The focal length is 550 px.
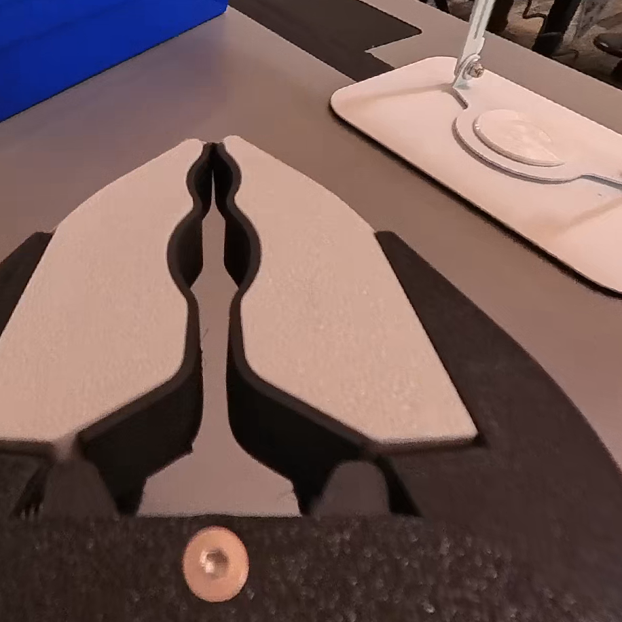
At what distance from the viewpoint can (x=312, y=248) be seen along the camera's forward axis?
0.093 metres

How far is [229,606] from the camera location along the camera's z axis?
5.4 centimetres

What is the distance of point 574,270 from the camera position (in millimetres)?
315

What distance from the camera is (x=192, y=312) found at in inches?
3.16

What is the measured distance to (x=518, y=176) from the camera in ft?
1.179

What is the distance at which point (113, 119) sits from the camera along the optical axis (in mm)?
323
